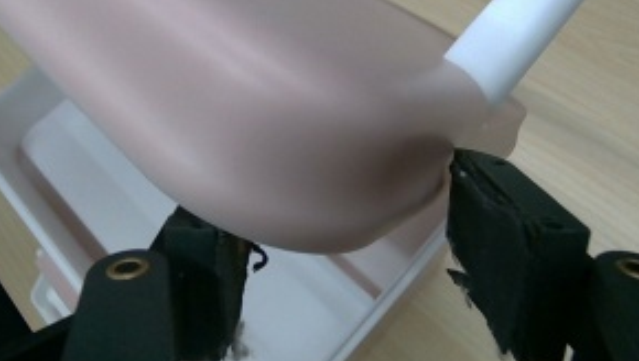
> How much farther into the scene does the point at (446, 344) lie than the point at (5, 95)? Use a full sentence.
The additional distance from the camera to the point at (446, 344), beyond the point at (5, 95), is 4.6 centimeters.
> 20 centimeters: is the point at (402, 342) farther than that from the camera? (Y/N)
Y
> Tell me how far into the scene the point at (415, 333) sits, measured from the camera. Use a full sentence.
The photo places the point at (415, 333) at a depth of 29.2 centimeters.
